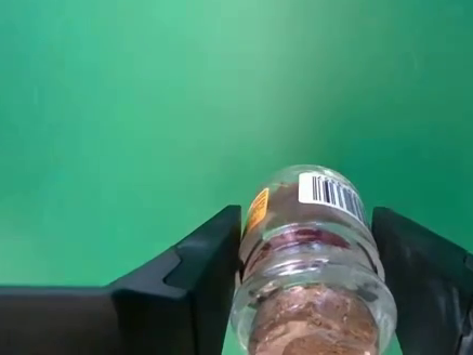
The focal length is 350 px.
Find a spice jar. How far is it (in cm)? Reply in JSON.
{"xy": [314, 304], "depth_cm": 7.0}
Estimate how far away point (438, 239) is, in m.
0.08
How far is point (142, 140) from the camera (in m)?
0.16
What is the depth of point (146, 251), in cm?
16.7
